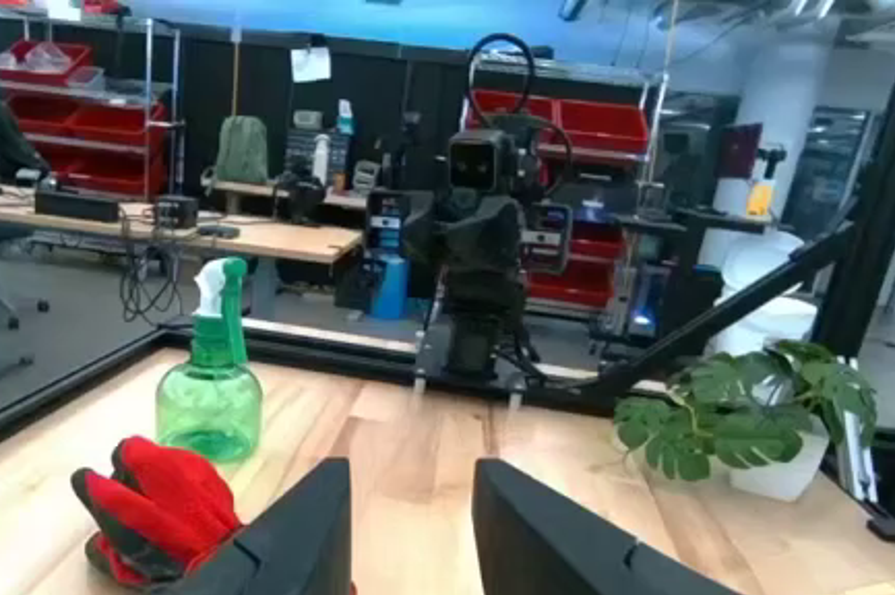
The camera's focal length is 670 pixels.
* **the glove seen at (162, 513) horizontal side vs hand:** left
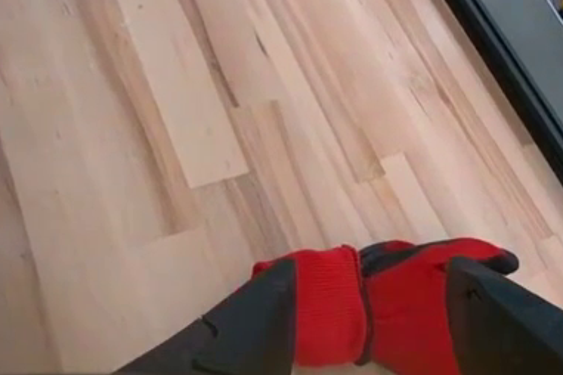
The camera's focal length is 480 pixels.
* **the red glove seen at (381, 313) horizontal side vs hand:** right
